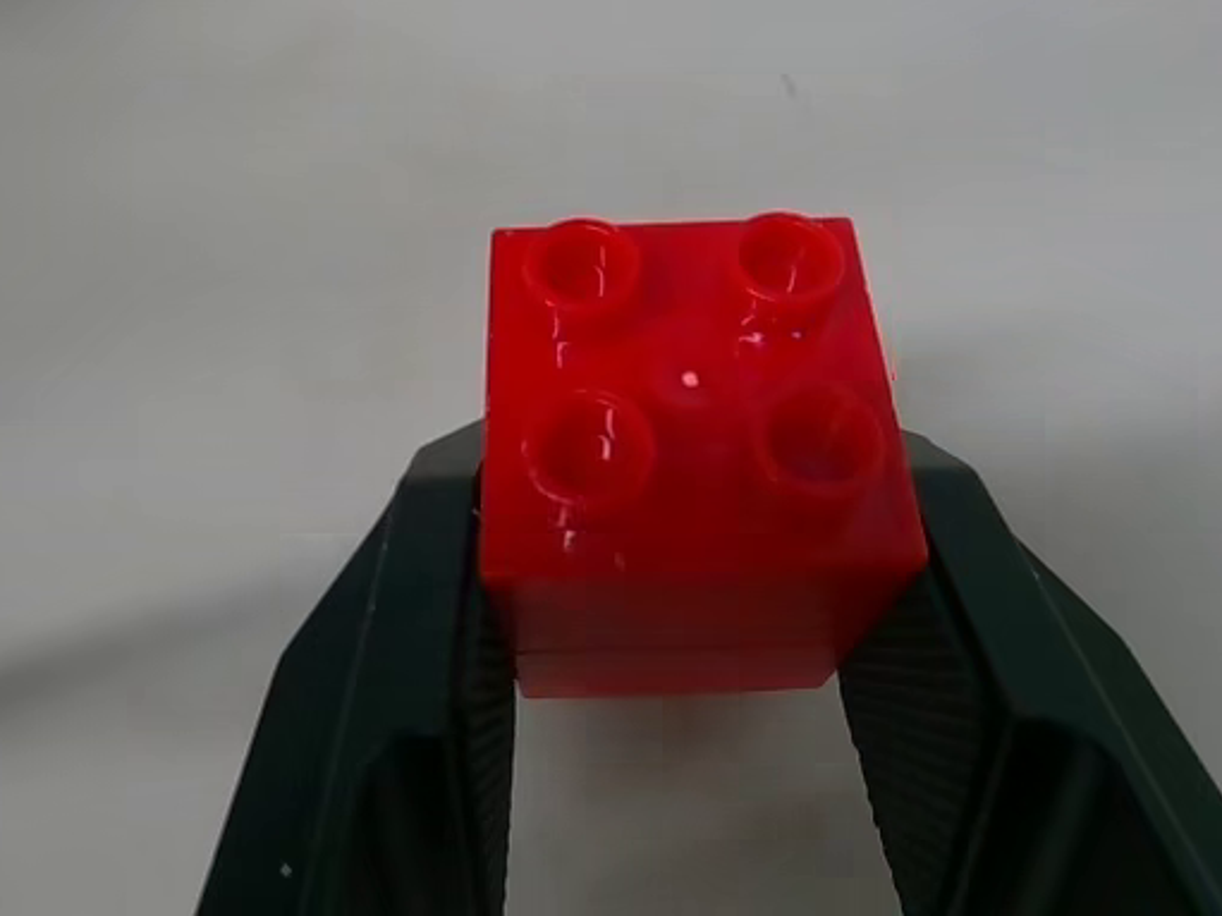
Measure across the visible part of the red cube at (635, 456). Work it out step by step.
True size ≈ 3.1 cm
Opposite edges: (485, 462), (903, 446)
Apparent size = √((903 − 485)² + (462 − 446)²) = 418 px
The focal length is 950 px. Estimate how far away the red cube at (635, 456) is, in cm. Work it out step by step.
Distance = focal length × true size / apparent size = 950 × 3.1 / 418 = 7.0 cm
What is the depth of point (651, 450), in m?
0.067
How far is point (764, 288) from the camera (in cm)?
7.3
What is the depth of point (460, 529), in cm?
7.0
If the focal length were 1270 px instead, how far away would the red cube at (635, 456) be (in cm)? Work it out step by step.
Distance = focal length × true size / apparent size = 1270 × 3.1 / 418 = 9.4 cm
